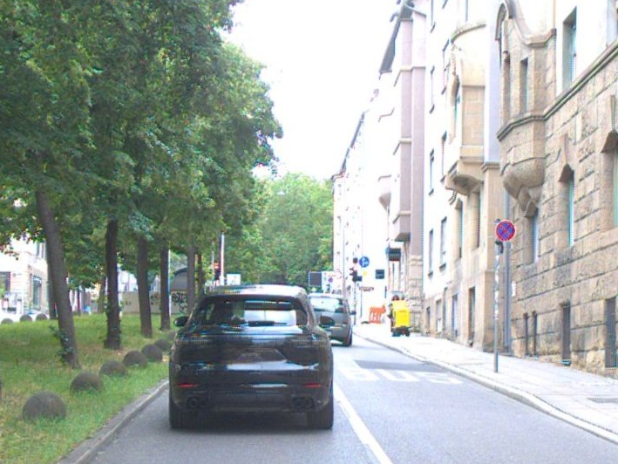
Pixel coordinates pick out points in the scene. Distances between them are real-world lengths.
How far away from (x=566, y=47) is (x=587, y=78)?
3.19m

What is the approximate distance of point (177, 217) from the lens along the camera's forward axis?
39471 millimetres

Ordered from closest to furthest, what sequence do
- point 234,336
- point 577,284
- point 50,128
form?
point 234,336 → point 50,128 → point 577,284

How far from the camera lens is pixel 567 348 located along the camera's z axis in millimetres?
31088

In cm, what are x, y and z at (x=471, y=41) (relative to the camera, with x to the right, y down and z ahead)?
(503, -561, 4421)

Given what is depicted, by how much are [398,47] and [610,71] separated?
39913 millimetres

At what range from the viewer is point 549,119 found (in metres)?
32.6

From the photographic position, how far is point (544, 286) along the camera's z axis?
1299 inches

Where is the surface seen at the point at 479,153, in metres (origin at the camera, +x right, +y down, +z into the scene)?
(5.24, -2.30, 43.51)

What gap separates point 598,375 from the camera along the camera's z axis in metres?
26.2

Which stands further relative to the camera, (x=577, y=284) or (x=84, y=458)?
(x=577, y=284)

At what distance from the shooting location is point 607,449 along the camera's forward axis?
15256 millimetres

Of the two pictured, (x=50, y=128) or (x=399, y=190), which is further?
(x=399, y=190)

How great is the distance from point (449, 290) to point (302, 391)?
34821 millimetres

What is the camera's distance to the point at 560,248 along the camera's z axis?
3149cm

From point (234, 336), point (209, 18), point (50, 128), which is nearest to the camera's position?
point (234, 336)

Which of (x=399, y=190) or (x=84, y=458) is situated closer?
(x=84, y=458)

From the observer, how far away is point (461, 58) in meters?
43.9

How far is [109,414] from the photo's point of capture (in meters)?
16.4

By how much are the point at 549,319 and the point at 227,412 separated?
17346 millimetres

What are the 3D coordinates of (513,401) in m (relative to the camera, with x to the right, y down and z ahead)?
(3.20, 2.52, 21.85)

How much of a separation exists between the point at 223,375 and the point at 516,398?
829 centimetres

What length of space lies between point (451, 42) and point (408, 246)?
806 inches
